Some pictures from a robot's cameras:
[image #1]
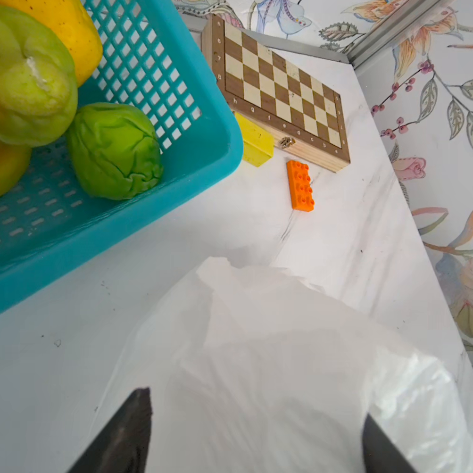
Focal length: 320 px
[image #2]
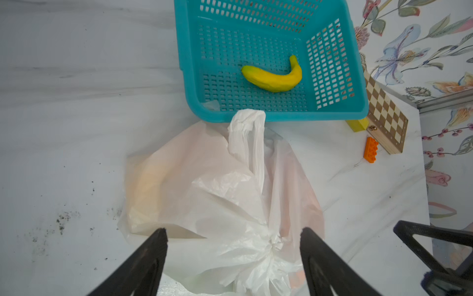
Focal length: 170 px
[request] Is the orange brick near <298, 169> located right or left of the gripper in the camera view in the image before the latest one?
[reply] right
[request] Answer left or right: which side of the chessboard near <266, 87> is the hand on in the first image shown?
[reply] left
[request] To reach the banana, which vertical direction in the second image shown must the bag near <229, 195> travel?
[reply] up
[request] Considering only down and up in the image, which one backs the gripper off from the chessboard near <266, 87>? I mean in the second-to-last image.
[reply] down
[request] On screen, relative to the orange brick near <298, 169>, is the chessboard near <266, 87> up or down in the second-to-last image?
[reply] up
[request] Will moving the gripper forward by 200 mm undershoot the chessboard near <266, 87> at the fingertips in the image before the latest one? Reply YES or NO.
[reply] YES
